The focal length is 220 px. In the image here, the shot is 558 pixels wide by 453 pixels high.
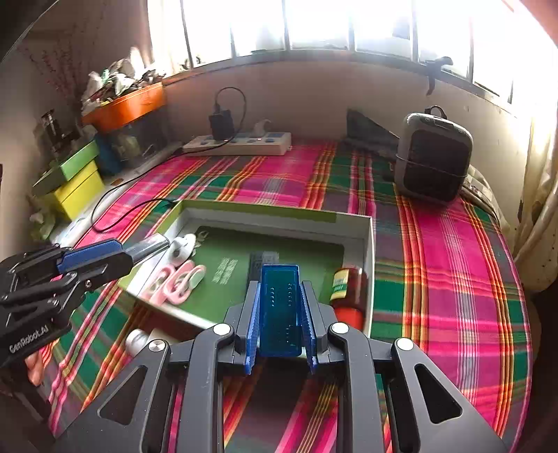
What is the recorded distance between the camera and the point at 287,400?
0.437 feet

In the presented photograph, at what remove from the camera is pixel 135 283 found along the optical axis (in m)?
0.202

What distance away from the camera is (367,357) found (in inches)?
2.39

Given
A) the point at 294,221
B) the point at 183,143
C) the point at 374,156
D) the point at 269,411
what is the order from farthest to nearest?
the point at 183,143
the point at 374,156
the point at 294,221
the point at 269,411

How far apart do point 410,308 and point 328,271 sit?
95 mm

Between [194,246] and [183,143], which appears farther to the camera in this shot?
[183,143]

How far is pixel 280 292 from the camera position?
0.117 metres

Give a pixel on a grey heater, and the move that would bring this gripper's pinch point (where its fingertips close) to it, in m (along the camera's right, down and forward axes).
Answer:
(434, 156), offset (0.218, -0.145, 0.098)

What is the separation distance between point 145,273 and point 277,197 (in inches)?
8.19

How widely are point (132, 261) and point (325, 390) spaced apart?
0.175 metres

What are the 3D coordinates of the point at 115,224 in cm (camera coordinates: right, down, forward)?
(-29.0, -1.8, 30.7)

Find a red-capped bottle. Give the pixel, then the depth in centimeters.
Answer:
(348, 291), 16.2 centimeters

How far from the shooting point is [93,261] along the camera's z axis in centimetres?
10.1

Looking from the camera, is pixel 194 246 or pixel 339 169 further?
pixel 339 169

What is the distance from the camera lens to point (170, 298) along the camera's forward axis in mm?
189

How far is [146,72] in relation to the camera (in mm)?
380

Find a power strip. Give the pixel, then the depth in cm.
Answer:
[240,142], 43.2 cm

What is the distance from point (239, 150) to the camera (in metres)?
0.433

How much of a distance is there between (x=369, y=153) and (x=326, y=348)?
435mm

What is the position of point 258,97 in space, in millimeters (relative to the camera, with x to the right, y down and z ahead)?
(-46, -332, 441)

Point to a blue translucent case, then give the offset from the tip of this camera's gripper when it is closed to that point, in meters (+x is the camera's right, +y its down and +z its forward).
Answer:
[280, 309], offset (0.001, 0.005, -0.017)

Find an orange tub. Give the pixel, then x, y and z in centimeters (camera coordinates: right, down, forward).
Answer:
[128, 104], at (-37.9, -33.1, 37.4)
